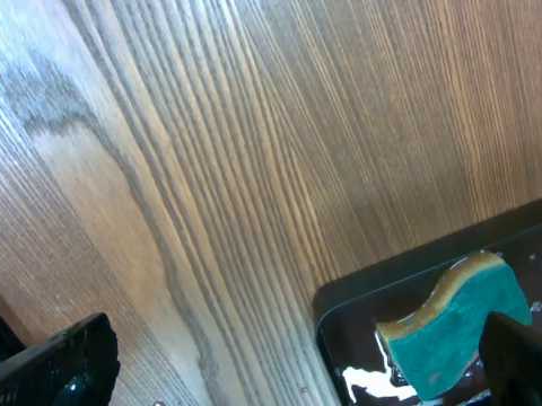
- Which is at less depth: the surface at [495, 192] or the surface at [386, 17]?
- Measured from the camera, the closer of the surface at [495, 192] and the surface at [386, 17] is the surface at [386, 17].
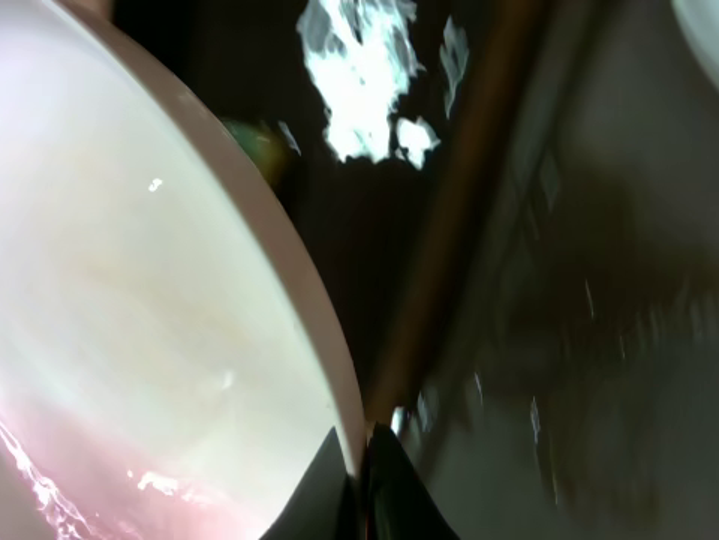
- Which is at less depth: the surface at [426, 101] or the surface at [56, 501]?
- Measured from the camera, the closer of the surface at [426, 101] and the surface at [56, 501] is the surface at [56, 501].
